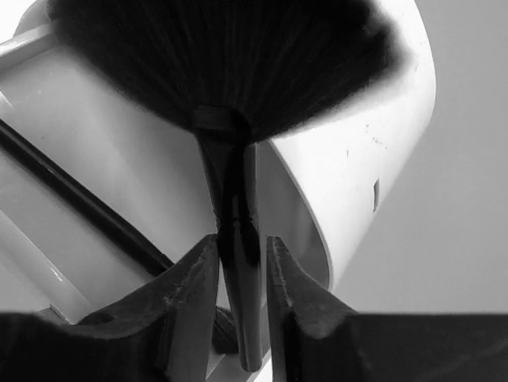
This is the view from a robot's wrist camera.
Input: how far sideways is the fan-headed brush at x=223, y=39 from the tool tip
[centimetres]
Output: left 0.2
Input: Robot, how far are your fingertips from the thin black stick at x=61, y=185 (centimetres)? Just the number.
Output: 8.3
